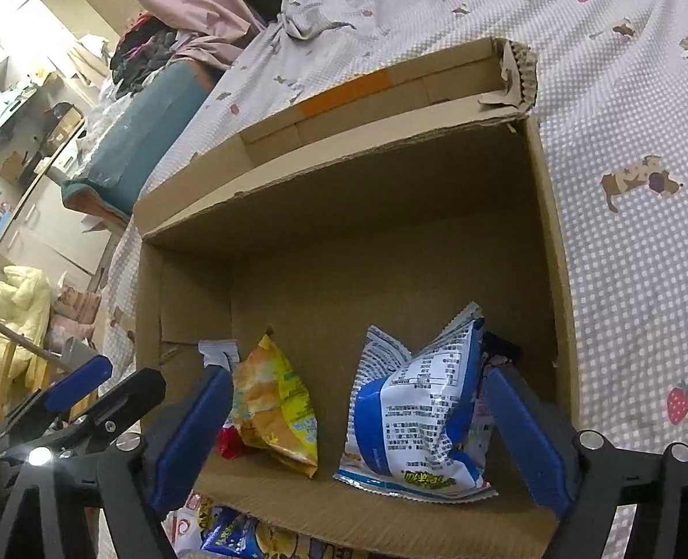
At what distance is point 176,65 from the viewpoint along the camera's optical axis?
64.4cm

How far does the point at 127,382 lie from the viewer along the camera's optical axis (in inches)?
5.30

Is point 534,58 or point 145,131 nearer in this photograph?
point 534,58

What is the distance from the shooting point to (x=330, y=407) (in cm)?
25.0

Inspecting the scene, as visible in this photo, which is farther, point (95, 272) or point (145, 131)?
point (95, 272)

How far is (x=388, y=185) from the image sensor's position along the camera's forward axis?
0.183 meters

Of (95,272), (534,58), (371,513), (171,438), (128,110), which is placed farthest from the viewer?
(95,272)

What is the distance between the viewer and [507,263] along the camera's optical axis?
0.680 ft

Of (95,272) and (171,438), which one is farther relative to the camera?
(95,272)

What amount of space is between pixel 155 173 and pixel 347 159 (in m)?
0.496

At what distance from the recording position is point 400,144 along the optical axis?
0.145m

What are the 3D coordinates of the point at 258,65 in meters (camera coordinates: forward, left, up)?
(0.663, 0.193, 0.467)

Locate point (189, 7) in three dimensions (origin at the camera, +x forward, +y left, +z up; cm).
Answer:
(67.3, 42.2, 71.9)

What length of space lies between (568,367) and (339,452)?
0.174 m

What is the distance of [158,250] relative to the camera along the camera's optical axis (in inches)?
10.39

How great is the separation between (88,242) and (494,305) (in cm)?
280.5

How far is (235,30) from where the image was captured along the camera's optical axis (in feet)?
2.566

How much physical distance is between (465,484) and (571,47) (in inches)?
17.55

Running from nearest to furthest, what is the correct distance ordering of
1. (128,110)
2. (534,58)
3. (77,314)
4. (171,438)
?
(171,438) → (534,58) → (128,110) → (77,314)

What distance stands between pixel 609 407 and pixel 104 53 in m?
3.414

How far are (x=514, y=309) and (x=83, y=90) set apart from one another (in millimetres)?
3257

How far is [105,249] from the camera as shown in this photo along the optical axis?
2282mm

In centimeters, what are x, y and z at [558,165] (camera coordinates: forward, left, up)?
(24.8, -18.0, 9.5)
